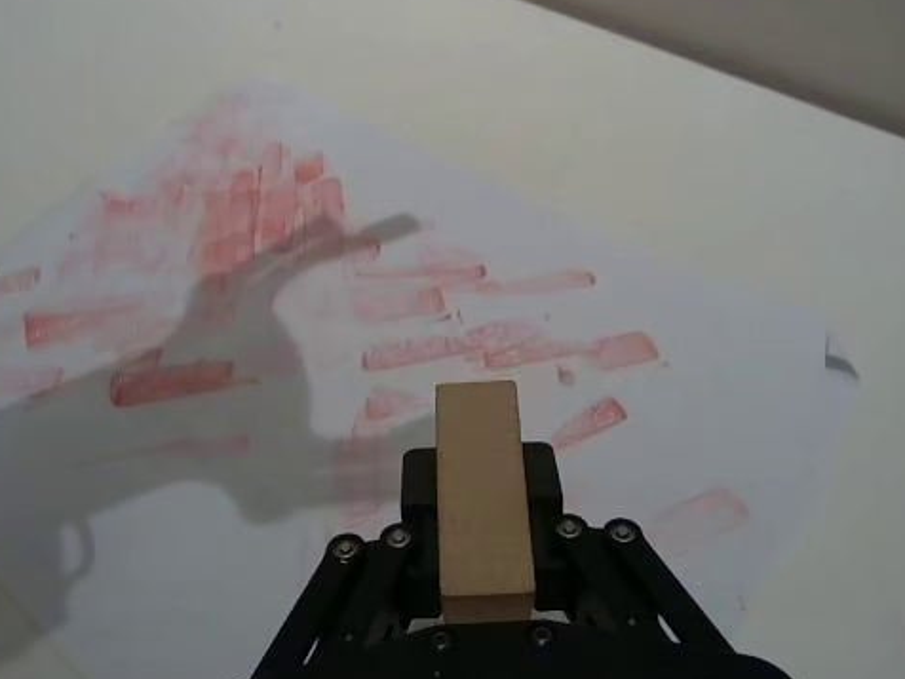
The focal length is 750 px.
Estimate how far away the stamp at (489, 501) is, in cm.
14.8
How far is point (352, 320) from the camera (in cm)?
26.3
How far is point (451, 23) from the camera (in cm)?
36.7
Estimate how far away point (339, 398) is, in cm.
24.4
